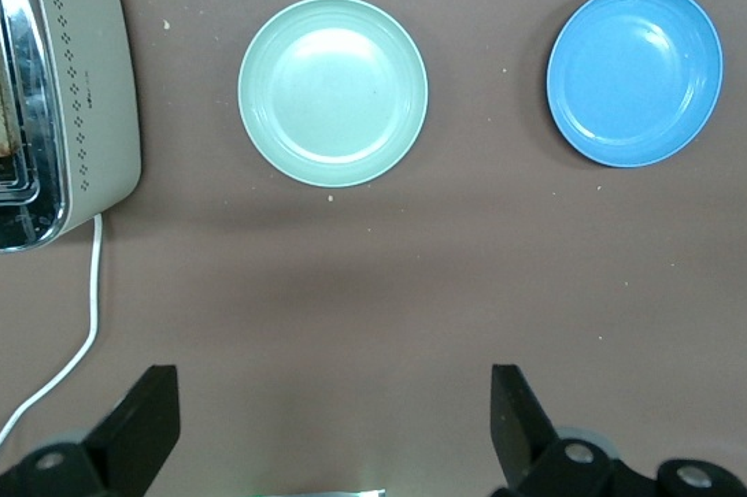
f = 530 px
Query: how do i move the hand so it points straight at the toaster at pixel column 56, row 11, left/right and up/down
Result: Left 233mm, then up 167mm.
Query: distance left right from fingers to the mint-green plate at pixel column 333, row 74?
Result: Left 30mm.
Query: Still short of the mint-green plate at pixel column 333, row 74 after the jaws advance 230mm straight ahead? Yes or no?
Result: Yes.
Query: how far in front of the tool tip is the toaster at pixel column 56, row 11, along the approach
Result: ~259mm.
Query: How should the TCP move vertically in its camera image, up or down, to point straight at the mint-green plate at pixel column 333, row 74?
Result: Up.
